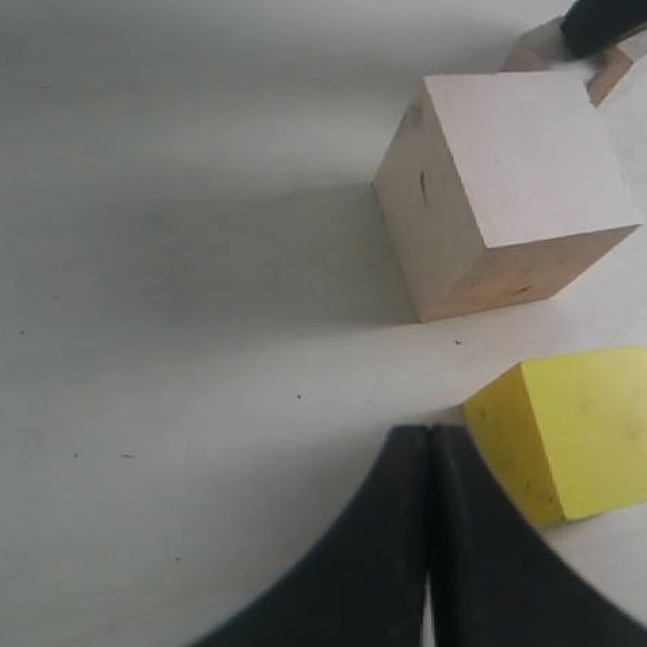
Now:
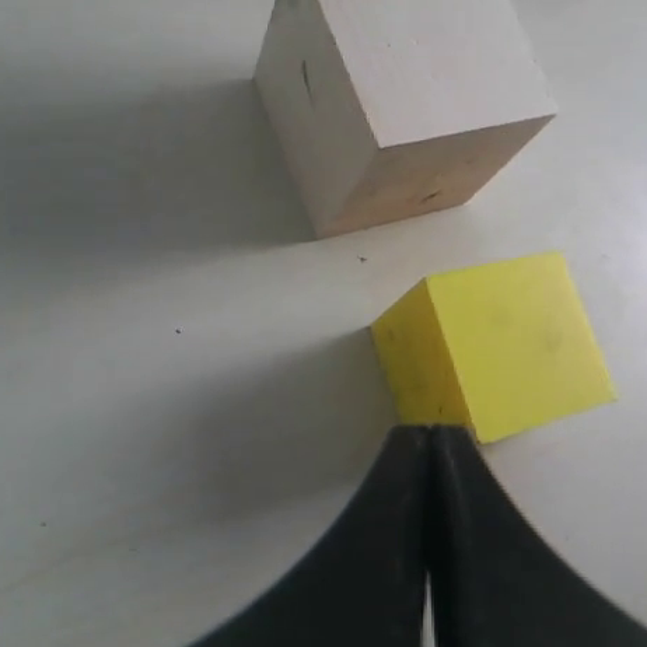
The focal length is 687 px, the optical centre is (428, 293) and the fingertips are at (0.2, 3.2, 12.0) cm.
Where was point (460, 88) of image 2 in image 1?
[557, 200]
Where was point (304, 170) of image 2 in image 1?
[413, 262]
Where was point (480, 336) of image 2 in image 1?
[568, 419]
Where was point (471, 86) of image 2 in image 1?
[566, 197]
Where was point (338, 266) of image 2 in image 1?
[436, 348]
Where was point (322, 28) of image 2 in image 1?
[442, 147]
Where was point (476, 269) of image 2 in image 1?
[565, 358]
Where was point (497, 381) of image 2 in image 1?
[583, 462]
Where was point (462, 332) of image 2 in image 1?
[552, 414]
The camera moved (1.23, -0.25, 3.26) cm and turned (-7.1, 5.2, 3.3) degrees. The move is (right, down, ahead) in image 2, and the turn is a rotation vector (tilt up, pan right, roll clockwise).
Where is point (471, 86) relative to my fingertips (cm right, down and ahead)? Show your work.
Match in image 1: (566, 197)
Lens distortion: small
Corrected for the turn = (566, 197) rotated by (7.1, -5.2, -3.3) degrees = (497, 104)
Shift in x = 497 − 471 = 26 px
Pixels from centre = 497 − 428 = 69 px
Depth = (focal length × move right − pixels from centre × move ahead) / shift = (687 × 1.23 − 69 × 3.26) / 26 = (845.01 − 224.94) / 26 = 620.07 / 26 = 23.8 cm
Right of the camera = (x − centre x) × depth / focal length = (471 − 428) × 23.8 / 687 = 1.5 cm
Down from the camera = (y − centre y) × depth / focal length = (86 − 293) × 23.8 / 687 = -7.2 cm
From the fingertips = (right, down, depth) − fingertips = (1.5, -7.2, 23.8) − (0.2, 3.2, 12.0) = (1.3, -10.4, 11.8) cm
Would closing now pinch that exact spot? no
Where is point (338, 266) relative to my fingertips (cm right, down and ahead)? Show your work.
Match in image 1: (436, 348)
Lens distortion: small
Corrected for the turn = (436, 348) rotated by (7.1, -5.2, -3.3) degrees = (374, 264)
Shift in x = 374 − 338 = 36 px
Pixels from centre = 374 − 428 = -54 px
Depth = (focal length × move right − pixels from centre × move ahead) / shift = (687 × 1.23 − (-54) × 3.26) / 36 = (845.01 − (-176.04)) / 36 = 1021.05 / 36 = 28.4 cm
Right of the camera = (x − centre x) × depth / focal length = (338 − 428) × 28.4 / 687 = -3.7 cm
Down from the camera = (y − centre y) × depth / focal length = (266 − 293) × 28.4 / 687 = -1.1 cm
From the fingertips = (right, down, depth) − fingertips = (-3.7, -1.1, 28.4) − (0.2, 3.2, 12.0) = (-3.9, -4.3, 16.4) cm
Would closing now pinch that exact spot? no
